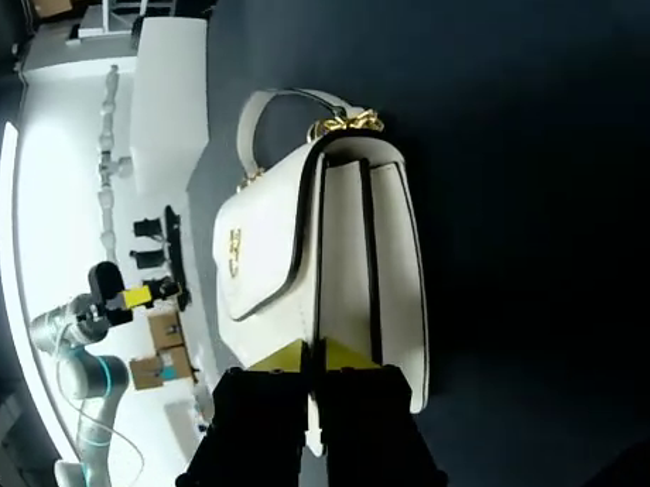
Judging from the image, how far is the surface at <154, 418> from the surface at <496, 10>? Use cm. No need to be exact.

approximately 358 cm

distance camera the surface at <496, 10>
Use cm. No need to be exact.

approximately 8 cm

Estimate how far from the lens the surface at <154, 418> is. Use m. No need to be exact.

approximately 2.41 m

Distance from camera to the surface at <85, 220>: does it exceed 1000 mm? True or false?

true

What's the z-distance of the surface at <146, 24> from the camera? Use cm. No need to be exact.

approximately 40 cm

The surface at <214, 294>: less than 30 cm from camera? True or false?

false

